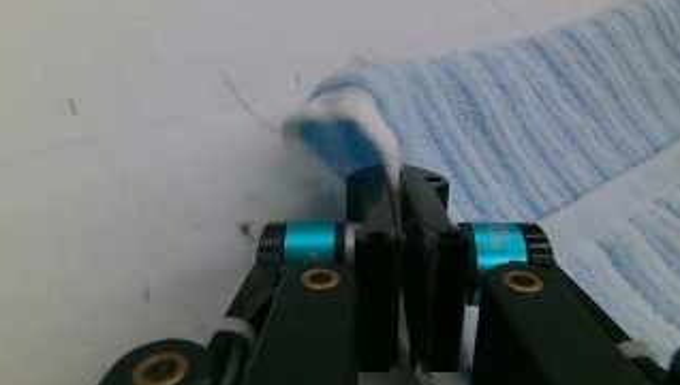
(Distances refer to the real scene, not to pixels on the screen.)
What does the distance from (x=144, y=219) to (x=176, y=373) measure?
63 millimetres

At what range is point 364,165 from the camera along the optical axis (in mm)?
116

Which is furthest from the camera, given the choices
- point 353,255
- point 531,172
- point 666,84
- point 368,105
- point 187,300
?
point 666,84

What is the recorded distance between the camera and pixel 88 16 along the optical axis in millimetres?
143

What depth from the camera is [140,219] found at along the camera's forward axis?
11.1 cm

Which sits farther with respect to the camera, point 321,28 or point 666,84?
point 666,84

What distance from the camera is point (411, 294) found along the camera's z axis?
8.8 centimetres

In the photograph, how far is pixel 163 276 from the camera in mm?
105

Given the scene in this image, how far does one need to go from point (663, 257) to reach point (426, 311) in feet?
0.39

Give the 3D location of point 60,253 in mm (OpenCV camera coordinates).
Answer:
(-61, 13, 102)

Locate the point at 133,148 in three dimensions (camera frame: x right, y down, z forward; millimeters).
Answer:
(-54, -11, 121)

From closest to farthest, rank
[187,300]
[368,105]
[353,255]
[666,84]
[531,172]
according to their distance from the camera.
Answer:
[353,255]
[187,300]
[368,105]
[531,172]
[666,84]

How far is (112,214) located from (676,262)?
0.17 m

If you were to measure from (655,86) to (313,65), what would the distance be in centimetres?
16.0

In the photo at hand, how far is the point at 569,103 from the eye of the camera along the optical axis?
0.18m

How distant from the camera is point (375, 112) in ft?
0.42

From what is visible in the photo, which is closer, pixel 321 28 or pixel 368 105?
pixel 368 105

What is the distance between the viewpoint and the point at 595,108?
18.9cm

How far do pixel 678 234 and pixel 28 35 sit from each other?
222 mm

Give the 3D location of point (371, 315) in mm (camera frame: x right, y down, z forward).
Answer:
(5, 21, 81)

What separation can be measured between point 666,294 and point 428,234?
104 millimetres

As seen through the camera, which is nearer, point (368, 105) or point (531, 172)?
point (368, 105)

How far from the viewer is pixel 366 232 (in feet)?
0.27
